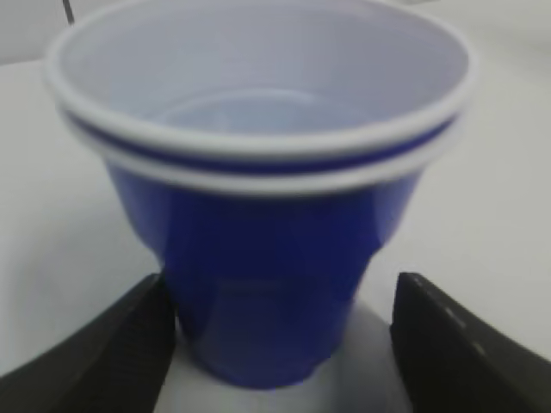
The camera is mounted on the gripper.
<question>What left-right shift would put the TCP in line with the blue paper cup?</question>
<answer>Around 20 mm to the left.</answer>
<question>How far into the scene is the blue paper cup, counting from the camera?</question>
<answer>I'd estimate 110 mm.</answer>
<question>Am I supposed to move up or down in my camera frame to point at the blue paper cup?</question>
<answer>It's up.</answer>
